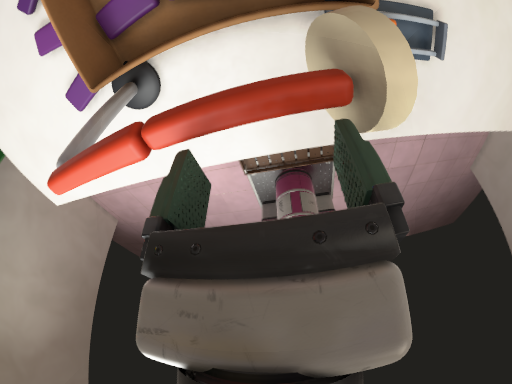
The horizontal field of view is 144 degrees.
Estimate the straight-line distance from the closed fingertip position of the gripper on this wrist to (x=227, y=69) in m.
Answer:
0.262

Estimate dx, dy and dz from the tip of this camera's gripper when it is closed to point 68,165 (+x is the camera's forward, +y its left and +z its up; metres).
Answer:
(0.001, 0.178, 0.001)

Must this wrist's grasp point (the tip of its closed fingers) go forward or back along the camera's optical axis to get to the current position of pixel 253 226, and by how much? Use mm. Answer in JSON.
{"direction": "back", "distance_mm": 59}

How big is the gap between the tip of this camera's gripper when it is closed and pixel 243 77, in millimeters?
260

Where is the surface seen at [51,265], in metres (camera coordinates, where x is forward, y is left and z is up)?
(1.161, 1.978, -0.711)

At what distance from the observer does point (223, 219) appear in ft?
6.993

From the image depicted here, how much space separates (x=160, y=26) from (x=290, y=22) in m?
0.206

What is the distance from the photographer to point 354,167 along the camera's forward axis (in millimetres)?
85

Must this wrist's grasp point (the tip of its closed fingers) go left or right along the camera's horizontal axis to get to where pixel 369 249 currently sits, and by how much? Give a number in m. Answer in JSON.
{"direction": "right", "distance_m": 0.029}

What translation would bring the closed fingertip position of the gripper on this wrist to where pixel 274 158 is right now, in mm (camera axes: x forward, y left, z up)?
(957, -94, 157)

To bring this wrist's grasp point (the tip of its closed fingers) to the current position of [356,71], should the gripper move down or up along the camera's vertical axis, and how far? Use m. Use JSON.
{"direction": "up", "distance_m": 0.050}

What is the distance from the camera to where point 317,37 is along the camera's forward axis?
11.3 centimetres

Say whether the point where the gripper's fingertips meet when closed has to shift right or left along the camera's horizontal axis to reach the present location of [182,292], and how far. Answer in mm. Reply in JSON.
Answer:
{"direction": "left", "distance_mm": 30}

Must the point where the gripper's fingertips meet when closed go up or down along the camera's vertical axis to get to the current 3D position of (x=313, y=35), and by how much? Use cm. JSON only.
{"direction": "up", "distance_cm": 9.2}

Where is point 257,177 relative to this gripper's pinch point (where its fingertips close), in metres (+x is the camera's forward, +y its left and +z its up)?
(1.102, -0.003, 0.064)

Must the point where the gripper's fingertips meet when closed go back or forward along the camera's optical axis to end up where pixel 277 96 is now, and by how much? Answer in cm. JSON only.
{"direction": "back", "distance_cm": 2.7}

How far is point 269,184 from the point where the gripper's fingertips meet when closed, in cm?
115.7

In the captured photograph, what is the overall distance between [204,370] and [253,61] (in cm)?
37.1

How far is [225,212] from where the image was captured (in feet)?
6.626

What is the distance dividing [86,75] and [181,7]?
174 millimetres
